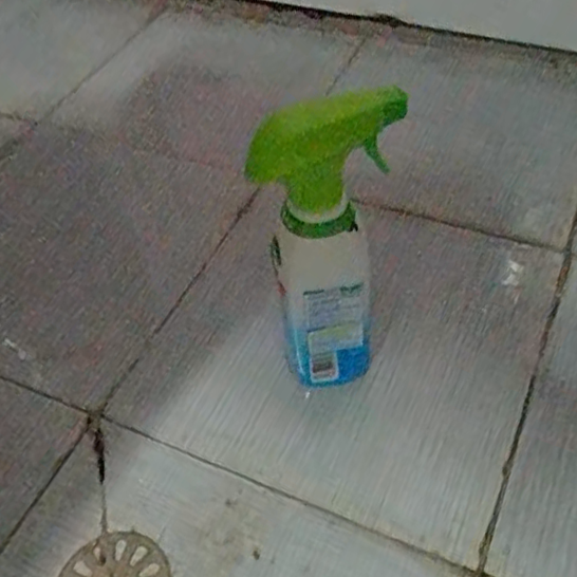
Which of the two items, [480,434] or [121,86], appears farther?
[121,86]

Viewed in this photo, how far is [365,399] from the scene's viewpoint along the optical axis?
0.53 metres

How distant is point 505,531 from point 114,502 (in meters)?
0.27

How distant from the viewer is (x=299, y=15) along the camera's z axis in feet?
2.92

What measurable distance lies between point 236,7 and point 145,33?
0.14 metres

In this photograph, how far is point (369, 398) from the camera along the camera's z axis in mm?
529

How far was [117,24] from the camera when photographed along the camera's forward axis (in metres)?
0.98

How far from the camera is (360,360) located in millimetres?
515

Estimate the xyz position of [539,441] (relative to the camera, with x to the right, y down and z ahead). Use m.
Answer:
(0.182, 0.111, 0.482)

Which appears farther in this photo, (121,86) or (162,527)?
(121,86)

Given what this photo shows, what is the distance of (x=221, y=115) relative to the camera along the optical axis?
983 mm

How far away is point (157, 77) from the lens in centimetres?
98.7

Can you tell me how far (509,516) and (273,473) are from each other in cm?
16.6

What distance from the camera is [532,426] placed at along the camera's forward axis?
19.23 inches

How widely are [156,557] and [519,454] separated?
264mm

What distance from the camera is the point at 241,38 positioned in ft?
3.09

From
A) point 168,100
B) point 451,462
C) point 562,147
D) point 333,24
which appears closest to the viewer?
point 451,462

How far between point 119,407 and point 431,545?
257mm

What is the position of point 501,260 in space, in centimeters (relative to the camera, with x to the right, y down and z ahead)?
(19.9, -2.6, 62.1)

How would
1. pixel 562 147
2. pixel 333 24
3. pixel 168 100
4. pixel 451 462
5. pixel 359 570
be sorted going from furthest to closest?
pixel 168 100 → pixel 333 24 → pixel 562 147 → pixel 451 462 → pixel 359 570

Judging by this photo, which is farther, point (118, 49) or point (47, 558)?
point (118, 49)

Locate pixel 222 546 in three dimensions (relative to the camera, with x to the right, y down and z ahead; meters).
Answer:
(-0.045, 0.176, 0.453)

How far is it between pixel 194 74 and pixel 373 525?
0.73 metres
